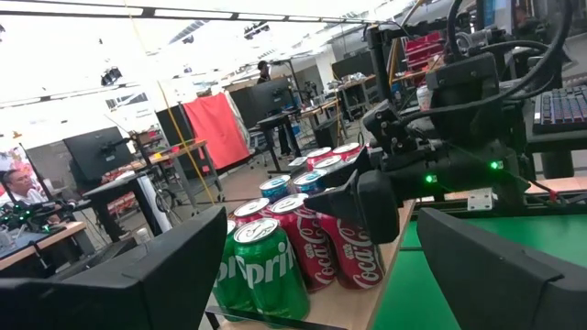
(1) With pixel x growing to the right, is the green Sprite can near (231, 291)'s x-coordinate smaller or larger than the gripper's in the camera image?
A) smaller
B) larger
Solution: A)
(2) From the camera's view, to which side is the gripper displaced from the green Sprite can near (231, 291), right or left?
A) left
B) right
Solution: B)
